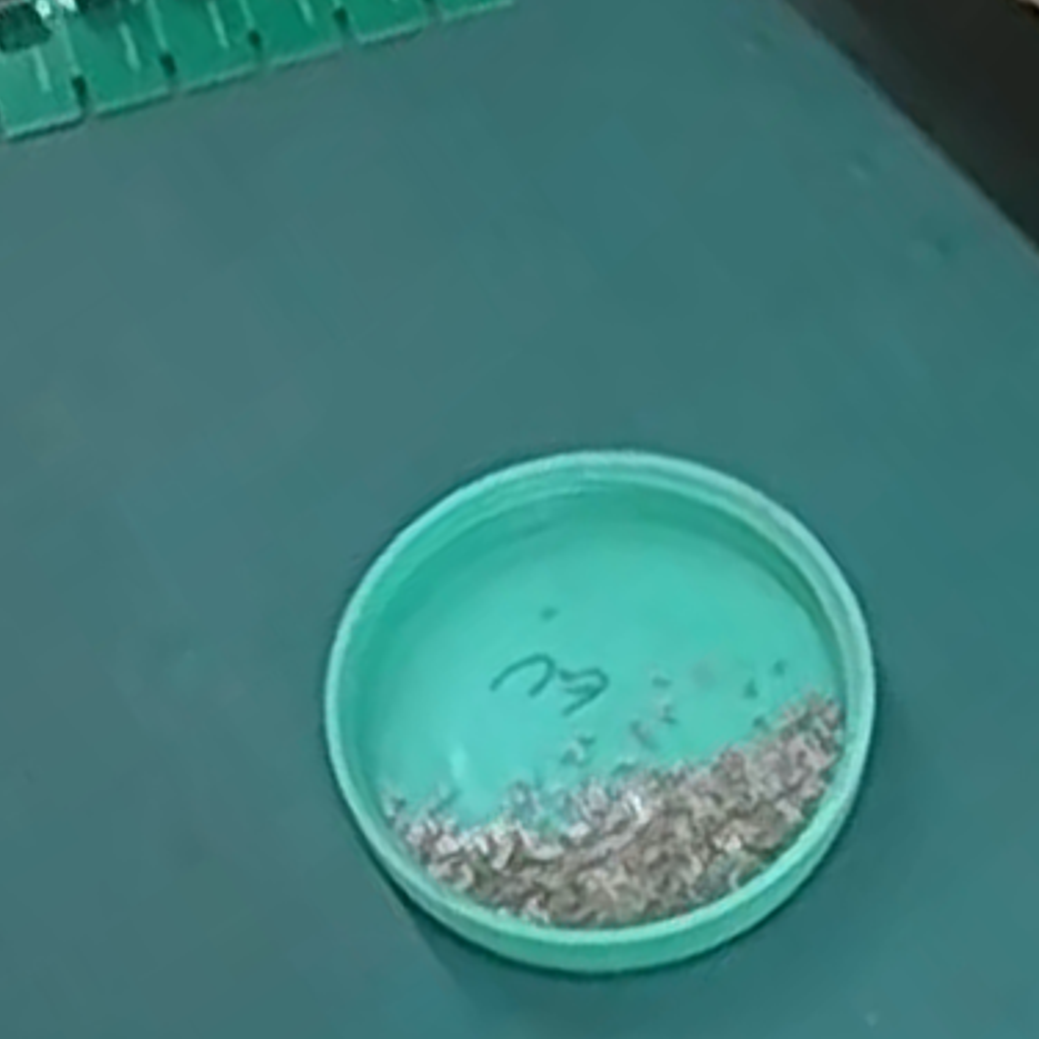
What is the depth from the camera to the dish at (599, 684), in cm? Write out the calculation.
Edge pixels: (323, 712), (878, 712)
Physical span across the view ≈ 6.9 cm
Apparent span = 878 - 323 = 555 px
Focal length ≈ 2200 px
Depth = focal length · physical span / apparent span = 2200 · 6.9 / 555 = 27.4 cm
